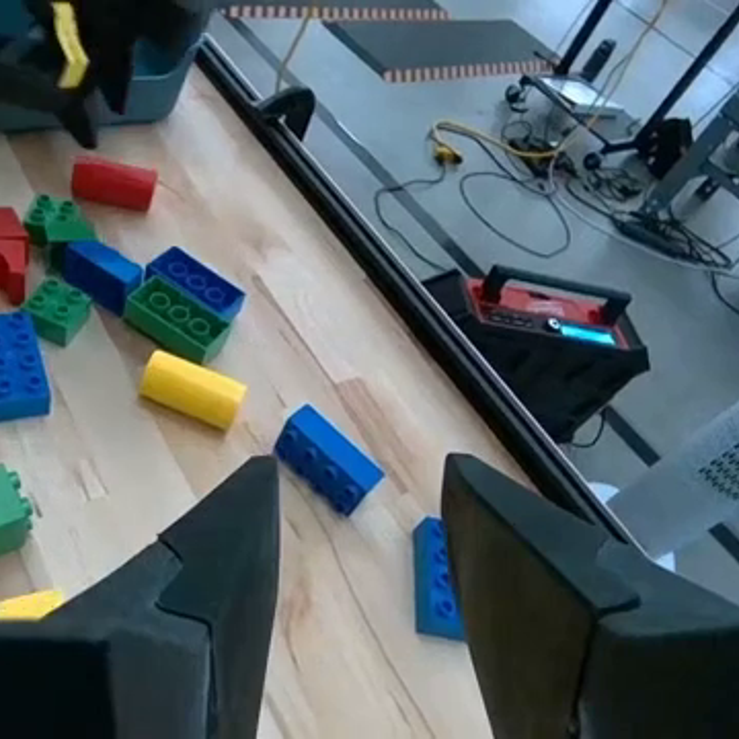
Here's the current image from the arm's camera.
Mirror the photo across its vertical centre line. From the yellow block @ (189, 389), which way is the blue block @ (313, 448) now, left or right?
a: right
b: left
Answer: b: left
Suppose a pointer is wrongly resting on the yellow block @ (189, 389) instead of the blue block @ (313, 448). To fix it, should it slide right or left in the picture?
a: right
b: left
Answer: a: right
